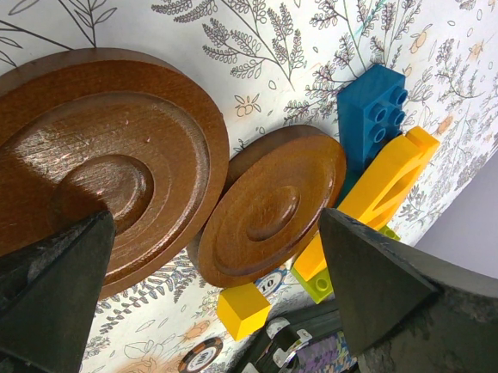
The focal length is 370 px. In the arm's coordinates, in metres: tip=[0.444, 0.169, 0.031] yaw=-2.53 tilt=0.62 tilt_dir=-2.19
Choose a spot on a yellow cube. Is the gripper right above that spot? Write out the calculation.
Yellow cube: pixel (243, 308)
Going straight down, the gripper lands at: (191, 191)
Offset right in the picture ~ 0.029 m
Offset up in the picture ~ -0.114 m
Picture right, in the arm's axes = (cos(yaw), sin(yaw)) = (cos(-2.53), sin(-2.53)) = (-0.819, -0.574)
Picture up, in the arm's axes = (-sin(yaw), cos(yaw)) = (0.574, -0.819)
Move = offset right * picture right + offset up * picture up = 0.029 * (-0.819, -0.574) + (-0.114) * (0.574, -0.819) = (-0.089, 0.077) m
Goal = tip + move = (0.444, 0.169) + (-0.089, 0.077) = (0.355, 0.246) m
Length of the move = sqrt((-0.089)**2 + 0.077**2) = 0.118 m
Lined up (within 0.02 m)? 0.118 >= 0.02, so no
